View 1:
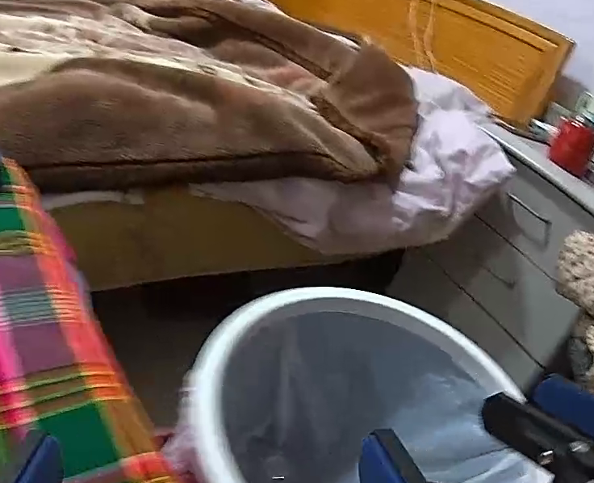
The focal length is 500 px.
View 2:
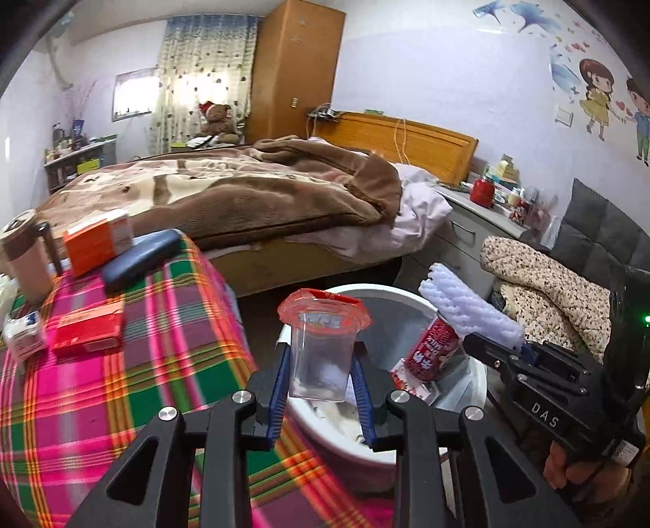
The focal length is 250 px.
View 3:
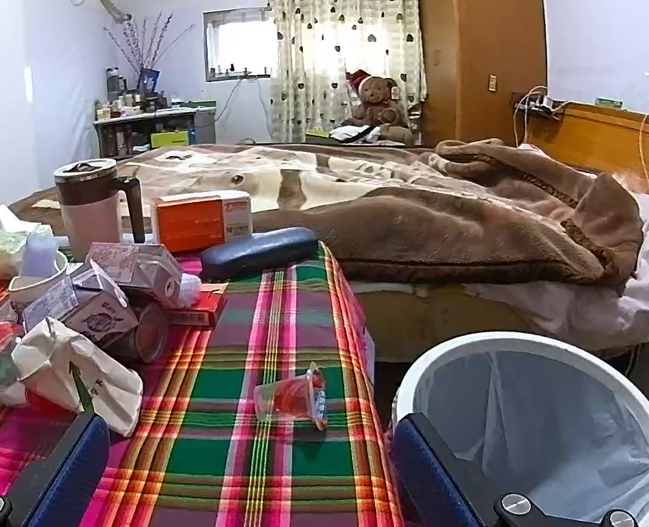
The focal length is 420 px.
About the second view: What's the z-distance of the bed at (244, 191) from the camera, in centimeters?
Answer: 63.2cm
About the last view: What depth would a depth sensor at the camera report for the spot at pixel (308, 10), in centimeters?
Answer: 245.3cm
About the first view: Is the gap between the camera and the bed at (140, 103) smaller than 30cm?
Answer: no
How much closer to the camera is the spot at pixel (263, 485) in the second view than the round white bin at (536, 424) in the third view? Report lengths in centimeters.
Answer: 22.2cm
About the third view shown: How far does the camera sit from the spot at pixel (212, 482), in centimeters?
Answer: 20.7cm
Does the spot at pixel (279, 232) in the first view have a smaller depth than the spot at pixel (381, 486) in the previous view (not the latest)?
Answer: no
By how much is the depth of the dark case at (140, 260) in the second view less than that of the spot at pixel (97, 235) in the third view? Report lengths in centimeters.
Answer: 19.6cm
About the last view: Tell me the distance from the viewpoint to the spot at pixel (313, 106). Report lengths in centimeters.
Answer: 270.4cm
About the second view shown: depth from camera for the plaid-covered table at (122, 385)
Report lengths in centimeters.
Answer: 16.4cm
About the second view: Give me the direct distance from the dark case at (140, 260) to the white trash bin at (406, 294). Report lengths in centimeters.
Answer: 38.1cm
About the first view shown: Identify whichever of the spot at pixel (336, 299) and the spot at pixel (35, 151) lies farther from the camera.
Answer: the spot at pixel (35, 151)
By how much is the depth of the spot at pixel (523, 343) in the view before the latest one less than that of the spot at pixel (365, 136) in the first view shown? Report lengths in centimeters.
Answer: 69.6cm
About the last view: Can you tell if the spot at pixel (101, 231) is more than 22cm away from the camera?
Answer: yes
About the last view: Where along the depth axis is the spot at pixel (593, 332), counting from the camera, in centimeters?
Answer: 65.9cm
